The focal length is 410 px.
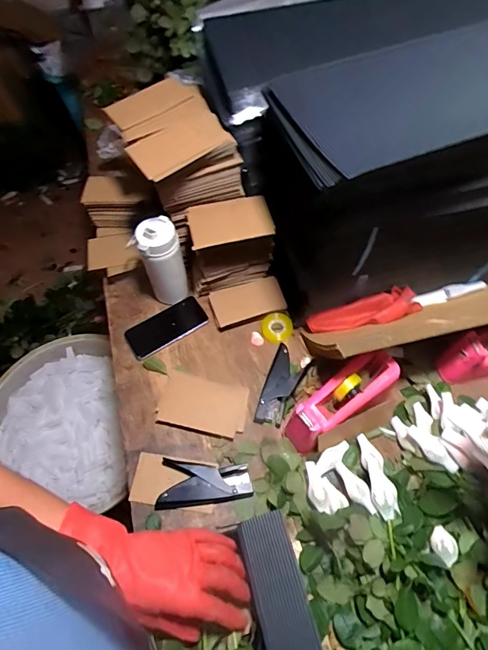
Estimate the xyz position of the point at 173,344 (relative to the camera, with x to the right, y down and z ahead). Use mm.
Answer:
(-137, 37, 800)

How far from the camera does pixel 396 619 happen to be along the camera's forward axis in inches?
20.89

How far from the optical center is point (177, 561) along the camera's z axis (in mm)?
441

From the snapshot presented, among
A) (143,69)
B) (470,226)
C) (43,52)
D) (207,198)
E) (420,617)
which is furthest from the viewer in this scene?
(43,52)

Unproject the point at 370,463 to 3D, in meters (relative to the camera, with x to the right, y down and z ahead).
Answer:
(0.195, 0.214, 0.635)

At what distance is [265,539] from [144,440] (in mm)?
322

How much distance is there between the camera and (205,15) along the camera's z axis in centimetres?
72.2

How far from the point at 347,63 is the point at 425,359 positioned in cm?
50.7

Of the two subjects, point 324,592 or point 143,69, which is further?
point 143,69

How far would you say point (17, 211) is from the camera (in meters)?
2.188

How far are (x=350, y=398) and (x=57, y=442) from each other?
0.945m

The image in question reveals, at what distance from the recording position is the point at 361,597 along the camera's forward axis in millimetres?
554

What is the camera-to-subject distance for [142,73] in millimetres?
1170

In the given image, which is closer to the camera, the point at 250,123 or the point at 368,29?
the point at 250,123

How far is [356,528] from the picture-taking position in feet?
1.889

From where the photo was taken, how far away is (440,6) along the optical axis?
78.8 cm

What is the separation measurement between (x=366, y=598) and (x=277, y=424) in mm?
276

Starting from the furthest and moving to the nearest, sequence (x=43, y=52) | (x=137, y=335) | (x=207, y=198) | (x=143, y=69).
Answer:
(x=43, y=52), (x=143, y=69), (x=137, y=335), (x=207, y=198)

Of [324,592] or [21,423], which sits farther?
[21,423]

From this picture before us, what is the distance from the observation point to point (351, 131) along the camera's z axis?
620 millimetres

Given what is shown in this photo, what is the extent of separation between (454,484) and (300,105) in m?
0.587

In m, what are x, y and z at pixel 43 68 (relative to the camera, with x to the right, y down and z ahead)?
(-0.978, -1.249, 2.001)

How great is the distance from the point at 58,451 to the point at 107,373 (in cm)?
27.3
